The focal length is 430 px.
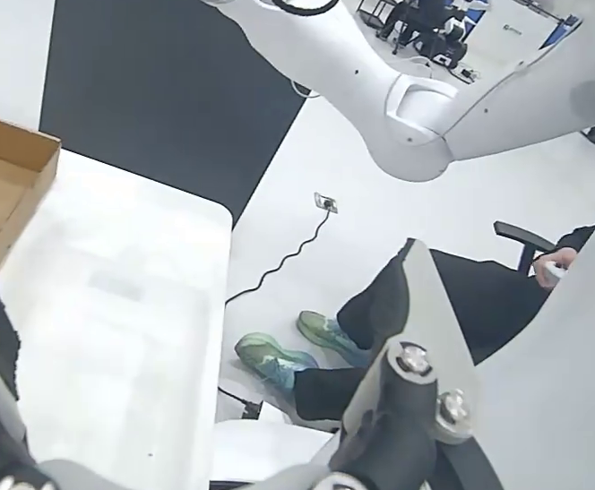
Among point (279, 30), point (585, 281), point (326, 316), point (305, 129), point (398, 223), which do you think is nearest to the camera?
point (585, 281)

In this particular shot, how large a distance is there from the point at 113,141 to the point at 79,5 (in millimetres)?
407

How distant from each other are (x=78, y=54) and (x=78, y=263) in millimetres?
861

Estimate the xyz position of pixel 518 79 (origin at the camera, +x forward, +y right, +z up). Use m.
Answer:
(0.482, 0.219, 0.168)

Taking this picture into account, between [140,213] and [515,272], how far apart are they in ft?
3.56

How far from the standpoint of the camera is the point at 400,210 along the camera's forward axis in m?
2.79

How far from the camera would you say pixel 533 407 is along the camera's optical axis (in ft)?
1.12

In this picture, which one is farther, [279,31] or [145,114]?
[145,114]

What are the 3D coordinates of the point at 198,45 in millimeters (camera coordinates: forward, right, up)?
(1075, -249, 526)

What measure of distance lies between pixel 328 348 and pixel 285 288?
28.3cm

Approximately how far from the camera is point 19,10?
2.33m

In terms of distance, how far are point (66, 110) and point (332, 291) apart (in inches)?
49.31

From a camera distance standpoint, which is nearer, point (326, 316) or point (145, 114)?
point (145, 114)

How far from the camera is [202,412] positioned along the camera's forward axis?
45.7 centimetres

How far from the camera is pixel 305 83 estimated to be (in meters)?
0.56

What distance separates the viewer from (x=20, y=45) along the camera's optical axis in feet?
6.79

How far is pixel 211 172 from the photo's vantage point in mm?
1358

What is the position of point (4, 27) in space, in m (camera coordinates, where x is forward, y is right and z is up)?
(2.112, -1.685, 1.296)

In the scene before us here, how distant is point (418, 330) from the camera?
10.5 centimetres

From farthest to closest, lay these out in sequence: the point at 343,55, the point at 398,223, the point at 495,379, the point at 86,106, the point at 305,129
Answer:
the point at 305,129 > the point at 398,223 > the point at 86,106 > the point at 343,55 > the point at 495,379

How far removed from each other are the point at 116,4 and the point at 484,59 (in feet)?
22.74

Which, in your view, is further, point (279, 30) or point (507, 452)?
point (279, 30)

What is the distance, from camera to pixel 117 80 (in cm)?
112.1
